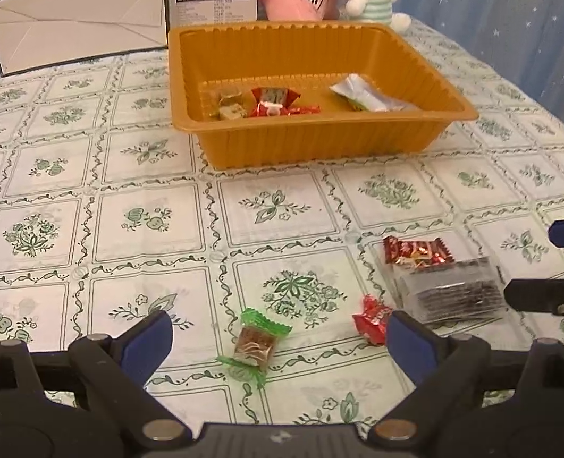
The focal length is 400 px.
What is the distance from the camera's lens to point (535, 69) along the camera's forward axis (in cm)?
86.9

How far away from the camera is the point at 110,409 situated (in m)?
0.066

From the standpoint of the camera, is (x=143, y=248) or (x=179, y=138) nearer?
(x=143, y=248)

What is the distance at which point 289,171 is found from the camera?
34.2cm

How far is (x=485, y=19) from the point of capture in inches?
30.91

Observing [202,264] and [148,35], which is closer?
[202,264]

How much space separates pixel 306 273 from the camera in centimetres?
27.0

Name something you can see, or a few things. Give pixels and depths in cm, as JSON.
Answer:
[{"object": "green-wrapped candy", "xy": [257, 342], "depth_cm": 21.6}, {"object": "ribbed orange plastic tray", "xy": [317, 139], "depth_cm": 32.2}]

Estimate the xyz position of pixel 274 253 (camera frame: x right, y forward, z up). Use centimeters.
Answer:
(-0.6, 28.0, -1.7)

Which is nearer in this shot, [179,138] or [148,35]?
[179,138]

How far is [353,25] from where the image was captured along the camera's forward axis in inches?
17.11

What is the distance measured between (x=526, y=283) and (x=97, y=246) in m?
0.280

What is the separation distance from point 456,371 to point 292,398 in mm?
148

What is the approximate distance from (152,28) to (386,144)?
14.63 inches

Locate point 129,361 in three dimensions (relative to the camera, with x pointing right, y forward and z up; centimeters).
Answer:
(-4.2, 9.9, -3.6)

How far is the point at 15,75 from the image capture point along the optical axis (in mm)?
457

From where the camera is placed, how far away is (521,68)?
2.776 ft

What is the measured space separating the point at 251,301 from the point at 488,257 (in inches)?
6.74
